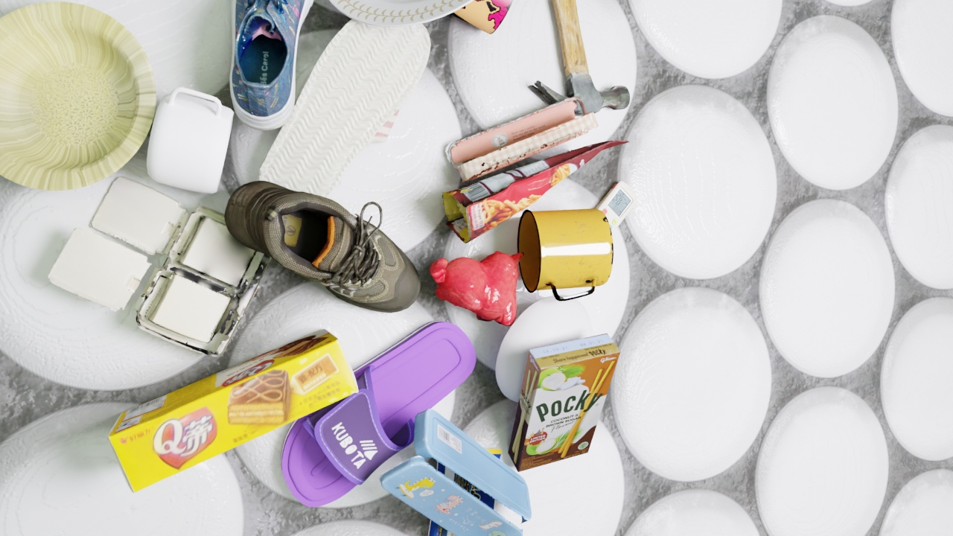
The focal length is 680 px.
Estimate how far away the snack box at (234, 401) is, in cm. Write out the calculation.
Edge pixels: (117, 458), (343, 356)
True size across the line of sight ≈ 25.8 cm
Apparent size = sqrt((343 - 117)^2 + (458 - 356)^2) = 248 px
Distance = focal length * true size / apparent size = 680 * 25.8 / 248 = 70.7 cm
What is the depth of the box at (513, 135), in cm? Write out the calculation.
Edge pixels: (455, 168), (594, 113)
True size across the line of sight ≈ 18.3 cm
Apparent size = sqrt((594 - 455)^2 + (168 - 113)^2) = 149 px
Distance = focal length * true size / apparent size = 680 * 18.3 / 149 = 83.5 cm
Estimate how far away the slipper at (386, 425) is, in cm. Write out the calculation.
Edge pixels: (287, 486), (468, 337)
True size across the line of sight ≈ 26.6 cm
Apparent size = sqrt((468 - 287)^2 + (486 - 337)^2) = 234 px
Distance = focal length * true size / apparent size = 680 * 26.6 / 234 = 77.3 cm
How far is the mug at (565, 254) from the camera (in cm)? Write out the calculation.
Edge pixels: (517, 251), (613, 251)
True size across the line of sight ≈ 11.5 cm
Apparent size = 613 - 517 = 96 px
Distance = focal length * true size / apparent size = 680 * 11.5 / 96 = 81.5 cm
